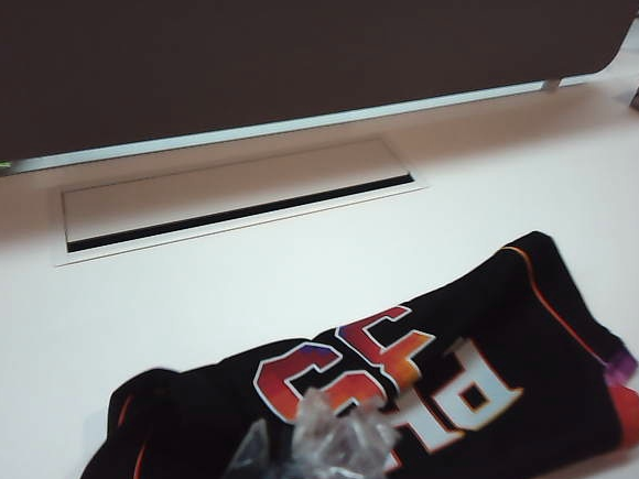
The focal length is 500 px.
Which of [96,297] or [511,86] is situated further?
[511,86]

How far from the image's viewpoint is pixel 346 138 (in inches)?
24.92

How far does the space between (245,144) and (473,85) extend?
1.069 feet

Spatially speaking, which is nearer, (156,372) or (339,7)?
(156,372)

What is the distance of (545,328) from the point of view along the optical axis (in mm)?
429

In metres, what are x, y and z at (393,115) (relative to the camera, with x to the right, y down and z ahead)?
(0.101, -0.169, 0.683)

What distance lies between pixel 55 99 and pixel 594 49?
2.319 ft

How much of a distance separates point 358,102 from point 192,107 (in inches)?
8.24

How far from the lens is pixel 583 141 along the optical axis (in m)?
0.670

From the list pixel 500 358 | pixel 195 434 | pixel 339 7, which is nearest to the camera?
pixel 195 434

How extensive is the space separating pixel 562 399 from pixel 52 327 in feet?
1.315

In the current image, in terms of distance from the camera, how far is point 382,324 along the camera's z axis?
405mm

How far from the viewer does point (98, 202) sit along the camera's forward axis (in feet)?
1.686

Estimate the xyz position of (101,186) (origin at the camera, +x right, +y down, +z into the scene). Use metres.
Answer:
(-0.229, -0.056, 0.531)

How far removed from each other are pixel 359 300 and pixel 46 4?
0.368 meters

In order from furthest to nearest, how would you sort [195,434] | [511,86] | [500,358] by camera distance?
[511,86], [500,358], [195,434]

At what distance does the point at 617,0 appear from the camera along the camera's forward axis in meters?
0.674

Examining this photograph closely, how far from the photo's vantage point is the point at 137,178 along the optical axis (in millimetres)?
545

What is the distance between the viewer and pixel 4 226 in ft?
1.575

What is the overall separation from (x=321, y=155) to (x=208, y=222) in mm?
171

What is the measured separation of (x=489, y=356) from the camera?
0.409 metres

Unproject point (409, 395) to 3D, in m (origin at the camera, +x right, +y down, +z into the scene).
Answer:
(0.069, 0.120, 0.381)

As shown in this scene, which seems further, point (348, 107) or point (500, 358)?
point (348, 107)
